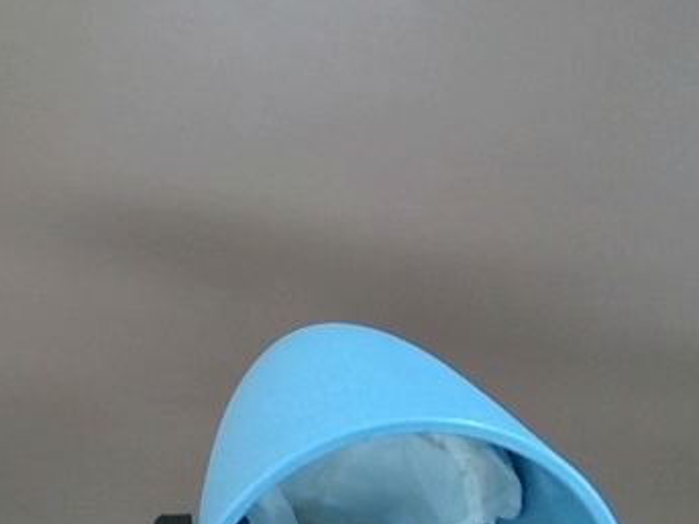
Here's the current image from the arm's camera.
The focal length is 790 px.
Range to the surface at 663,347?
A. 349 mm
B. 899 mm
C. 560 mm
C
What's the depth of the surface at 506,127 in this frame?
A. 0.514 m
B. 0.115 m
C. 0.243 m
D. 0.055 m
A
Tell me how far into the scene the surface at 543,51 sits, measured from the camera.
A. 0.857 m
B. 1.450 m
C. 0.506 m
C
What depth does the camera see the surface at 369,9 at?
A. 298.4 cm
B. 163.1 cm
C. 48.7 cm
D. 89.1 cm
C
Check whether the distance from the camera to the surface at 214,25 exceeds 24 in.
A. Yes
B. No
B
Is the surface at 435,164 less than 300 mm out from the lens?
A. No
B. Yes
A
